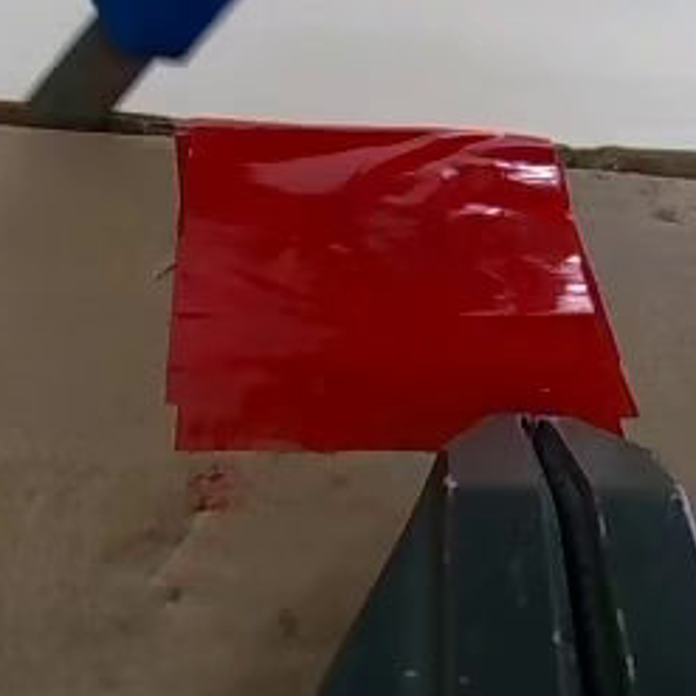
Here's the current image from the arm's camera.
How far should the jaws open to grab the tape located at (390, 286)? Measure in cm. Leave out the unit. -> 4.5
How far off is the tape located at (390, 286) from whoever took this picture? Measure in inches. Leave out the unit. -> 4.7
